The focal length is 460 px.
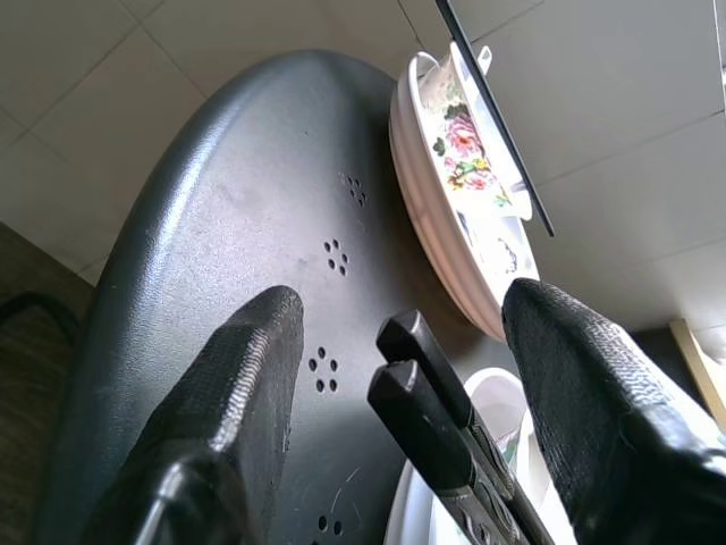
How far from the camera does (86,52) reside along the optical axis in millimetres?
549

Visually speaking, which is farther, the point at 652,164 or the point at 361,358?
the point at 652,164

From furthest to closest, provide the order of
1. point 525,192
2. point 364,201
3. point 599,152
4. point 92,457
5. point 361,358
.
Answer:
point 599,152, point 525,192, point 364,201, point 361,358, point 92,457

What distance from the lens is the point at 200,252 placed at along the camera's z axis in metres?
0.143

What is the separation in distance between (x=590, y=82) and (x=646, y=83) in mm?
57

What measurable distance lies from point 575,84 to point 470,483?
0.525 metres

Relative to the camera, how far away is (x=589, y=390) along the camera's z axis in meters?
0.066

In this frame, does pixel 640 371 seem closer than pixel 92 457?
Yes

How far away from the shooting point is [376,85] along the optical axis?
1.118ft

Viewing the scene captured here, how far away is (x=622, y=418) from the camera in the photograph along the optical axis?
2.33 inches

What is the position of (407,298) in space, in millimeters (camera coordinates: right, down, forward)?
(25, 17, 256)

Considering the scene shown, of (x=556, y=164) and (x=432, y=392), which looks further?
(x=556, y=164)

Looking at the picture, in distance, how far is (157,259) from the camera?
0.130 metres

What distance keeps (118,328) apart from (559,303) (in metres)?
0.103

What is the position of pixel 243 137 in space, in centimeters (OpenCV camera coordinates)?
(-4.7, -5.1, 18.3)

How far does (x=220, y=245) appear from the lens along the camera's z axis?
0.495 ft

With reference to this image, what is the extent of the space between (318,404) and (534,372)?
0.311 feet

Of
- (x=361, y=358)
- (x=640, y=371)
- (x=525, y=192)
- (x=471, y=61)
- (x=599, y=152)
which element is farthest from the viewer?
(x=599, y=152)

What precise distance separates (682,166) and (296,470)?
61.2cm

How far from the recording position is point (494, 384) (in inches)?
8.60

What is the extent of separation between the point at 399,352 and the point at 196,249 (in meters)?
0.088

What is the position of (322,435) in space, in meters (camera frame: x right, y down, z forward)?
(-0.014, 0.059, 0.160)

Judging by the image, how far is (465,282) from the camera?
0.881 ft
